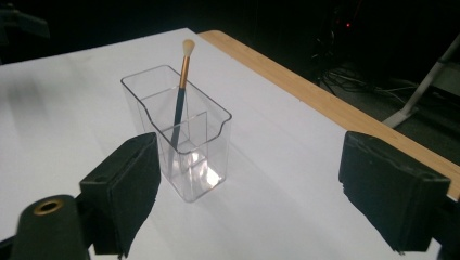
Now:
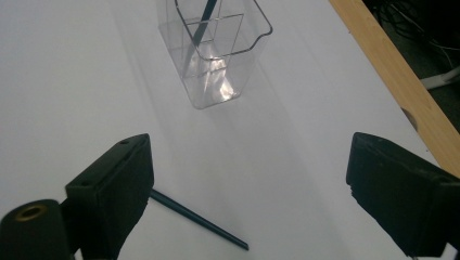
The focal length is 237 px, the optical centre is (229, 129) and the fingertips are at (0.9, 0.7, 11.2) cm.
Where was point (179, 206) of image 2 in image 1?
out of view
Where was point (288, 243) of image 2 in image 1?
out of view
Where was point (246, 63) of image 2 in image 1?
[222, 148]
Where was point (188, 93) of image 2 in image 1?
[177, 191]
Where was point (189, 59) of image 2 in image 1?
[171, 160]
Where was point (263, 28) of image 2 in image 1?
[224, 116]
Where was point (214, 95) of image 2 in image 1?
[202, 186]
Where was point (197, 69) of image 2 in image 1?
[180, 167]
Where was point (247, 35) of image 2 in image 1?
[215, 125]
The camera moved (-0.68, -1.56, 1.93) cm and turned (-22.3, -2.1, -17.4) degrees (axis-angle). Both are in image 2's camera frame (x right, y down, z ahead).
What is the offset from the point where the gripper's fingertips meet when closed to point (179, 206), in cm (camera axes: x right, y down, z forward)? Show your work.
In image 1: out of view, so can't triangulate
Depth ≈ 21.5 cm
Right of the camera = (x - centre x) * depth / focal length = (179 - 229) * 21.5 / 237 = -4.5 cm
Down from the camera = (y - centre y) * depth / focal length = (206 - 129) * 21.5 / 237 = 7.0 cm
From the fingertips = (right, down, depth) - fingertips = (-4.5, 7.0, 21.5) - (0.9, 0.7, 11.2) = (-5.4, 6.3, 10.3) cm
Between the fingers? no
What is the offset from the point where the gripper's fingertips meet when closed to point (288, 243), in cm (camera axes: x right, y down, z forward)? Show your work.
In image 1: out of view, so can't triangulate
Depth ≈ 22.7 cm
Right of the camera = (x - centre x) * depth / focal length = (288 - 229) * 22.7 / 237 = 5.7 cm
Down from the camera = (y - centre y) * depth / focal length = (243 - 129) * 22.7 / 237 = 10.9 cm
From the fingertips = (right, down, depth) - fingertips = (5.7, 10.9, 22.7) - (0.9, 0.7, 11.2) = (4.8, 10.2, 11.5) cm
Between the fingers? no
